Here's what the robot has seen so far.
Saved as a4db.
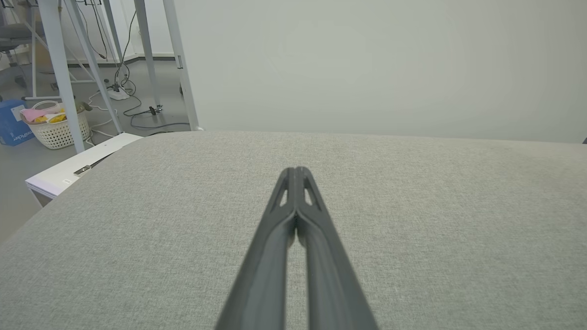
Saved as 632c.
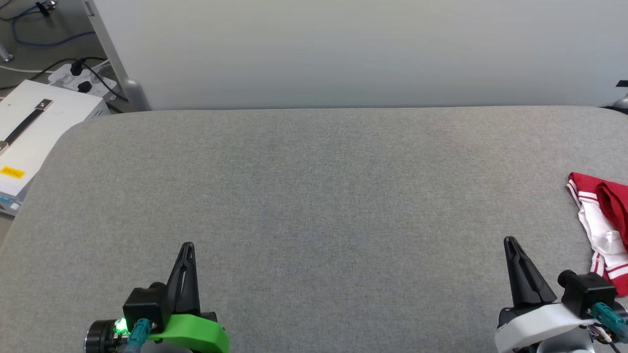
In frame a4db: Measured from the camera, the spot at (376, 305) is 199 millimeters away.
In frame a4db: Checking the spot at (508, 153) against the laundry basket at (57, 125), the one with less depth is the spot at (508, 153).
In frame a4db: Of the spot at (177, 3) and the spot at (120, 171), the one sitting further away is the spot at (177, 3).
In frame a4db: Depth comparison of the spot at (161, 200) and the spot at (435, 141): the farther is the spot at (435, 141).
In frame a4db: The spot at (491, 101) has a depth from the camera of 622 millimeters.
